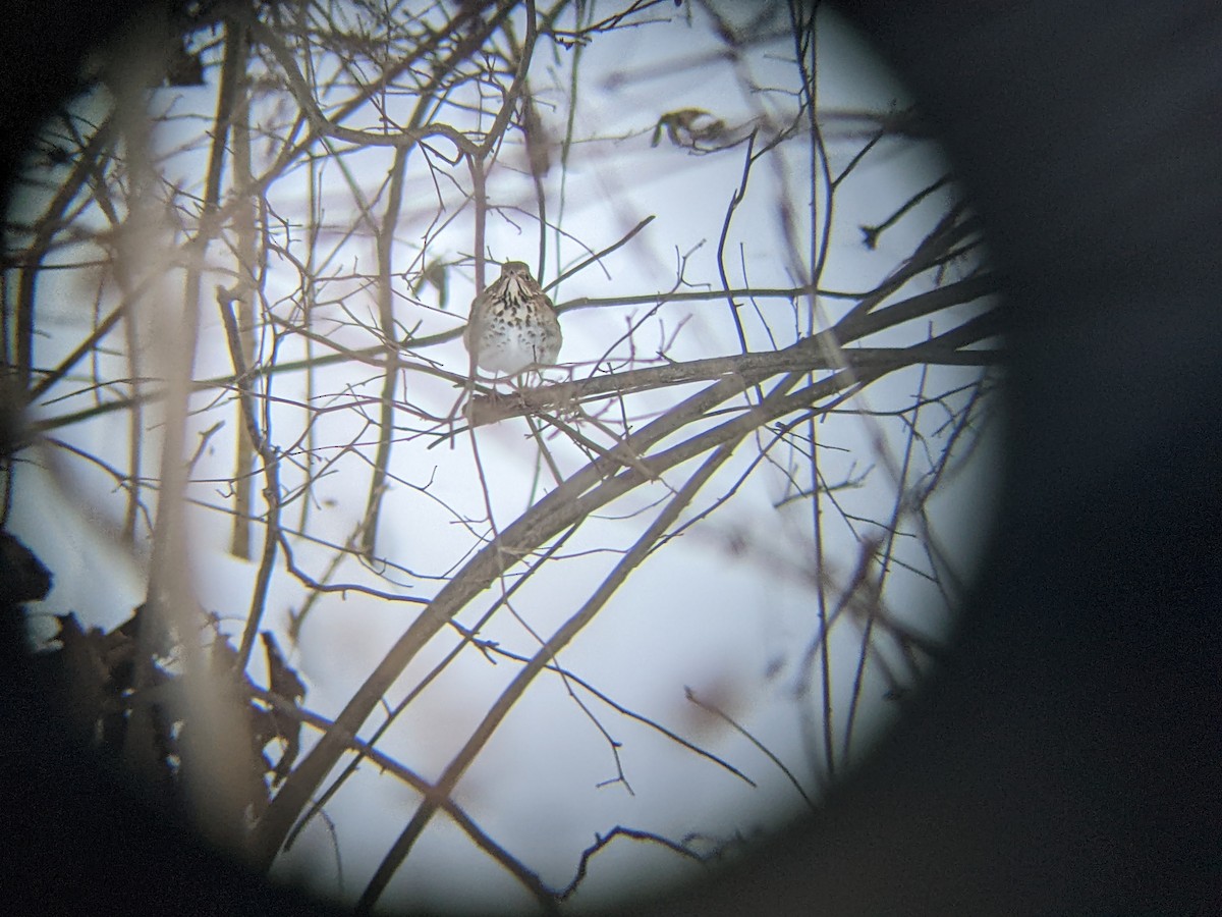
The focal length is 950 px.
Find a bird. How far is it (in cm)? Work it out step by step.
Pixel: (512, 324)
Endpoints: (508, 374), (518, 262)
Apparent span = √((518 - 508)² + (374 - 262)²) = 112 px
Actual span ≈ 10.5 cm
Depth = focal length · actual span / apparent span = 950 · 10.5 / 112 = 89.1 cm
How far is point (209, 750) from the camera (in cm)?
81.4
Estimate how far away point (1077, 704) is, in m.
0.684
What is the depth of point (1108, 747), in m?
0.675
